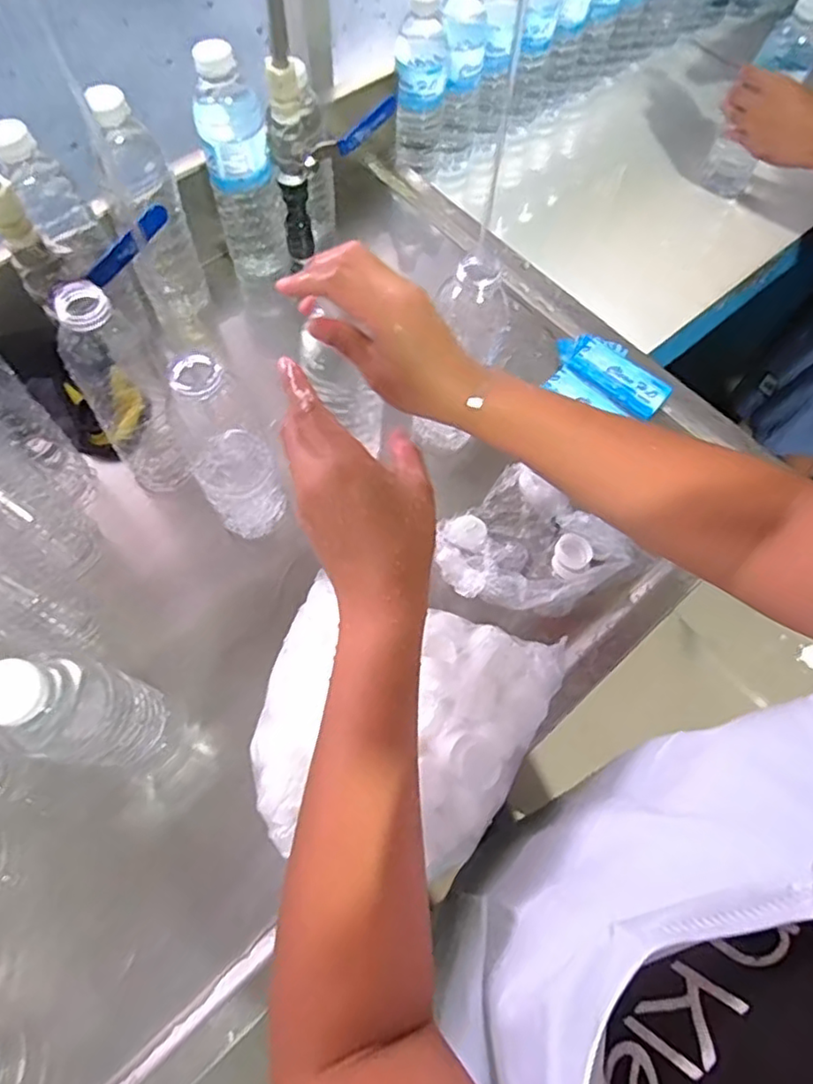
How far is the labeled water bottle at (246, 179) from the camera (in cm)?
61.3
